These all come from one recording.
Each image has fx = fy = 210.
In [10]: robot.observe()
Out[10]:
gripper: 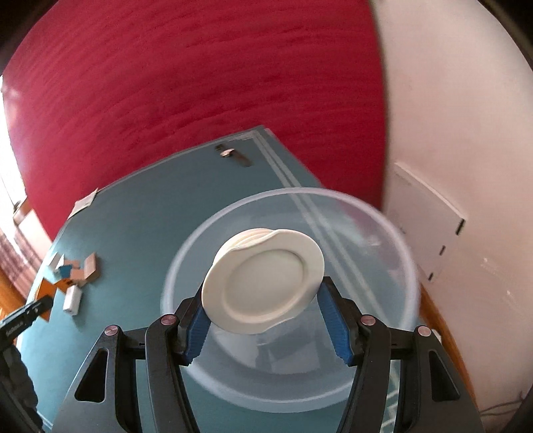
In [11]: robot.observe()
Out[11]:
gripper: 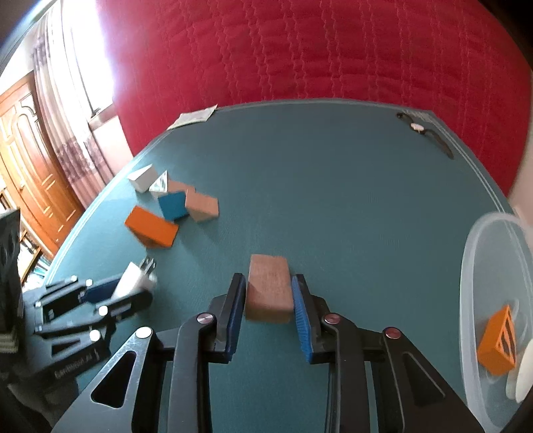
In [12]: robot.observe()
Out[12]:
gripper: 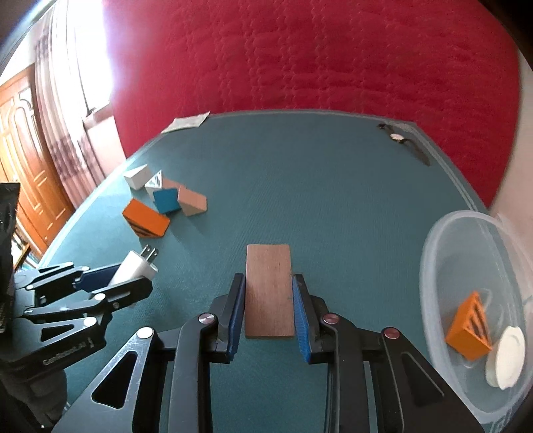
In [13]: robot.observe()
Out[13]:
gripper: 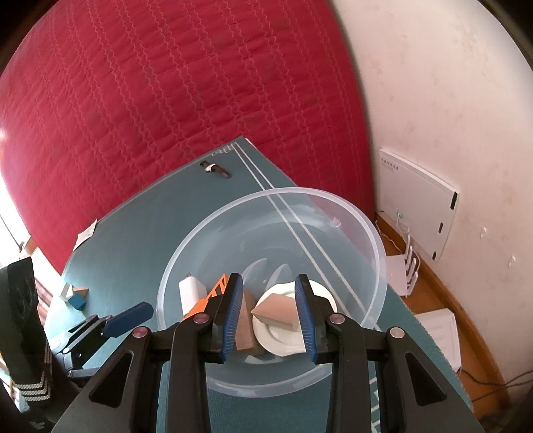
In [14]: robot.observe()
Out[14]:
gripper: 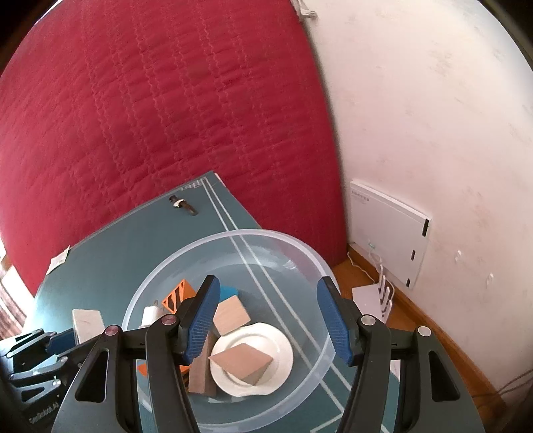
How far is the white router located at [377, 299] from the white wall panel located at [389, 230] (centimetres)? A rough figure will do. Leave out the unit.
36
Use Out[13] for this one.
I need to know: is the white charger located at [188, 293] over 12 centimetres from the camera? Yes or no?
Yes.
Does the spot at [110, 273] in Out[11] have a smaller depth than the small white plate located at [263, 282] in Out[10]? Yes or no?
No.
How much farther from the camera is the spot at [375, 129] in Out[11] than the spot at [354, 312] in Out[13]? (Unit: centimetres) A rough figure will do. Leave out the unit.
16
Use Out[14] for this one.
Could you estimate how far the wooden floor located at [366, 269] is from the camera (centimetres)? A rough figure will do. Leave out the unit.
95
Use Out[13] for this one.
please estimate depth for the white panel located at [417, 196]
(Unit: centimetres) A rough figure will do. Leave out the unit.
62
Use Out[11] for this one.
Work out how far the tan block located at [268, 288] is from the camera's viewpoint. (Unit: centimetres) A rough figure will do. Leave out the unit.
12
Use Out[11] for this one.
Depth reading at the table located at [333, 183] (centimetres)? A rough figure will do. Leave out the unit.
23
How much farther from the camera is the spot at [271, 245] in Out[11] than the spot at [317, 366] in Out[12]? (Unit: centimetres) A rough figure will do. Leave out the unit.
7
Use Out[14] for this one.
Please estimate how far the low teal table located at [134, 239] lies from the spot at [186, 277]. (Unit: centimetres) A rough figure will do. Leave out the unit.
26
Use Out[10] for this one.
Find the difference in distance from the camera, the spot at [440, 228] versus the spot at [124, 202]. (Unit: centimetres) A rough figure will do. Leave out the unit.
12
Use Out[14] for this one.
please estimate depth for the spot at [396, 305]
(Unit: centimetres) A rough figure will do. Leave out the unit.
77
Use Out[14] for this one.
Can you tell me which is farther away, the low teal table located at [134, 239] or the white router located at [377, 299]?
white router
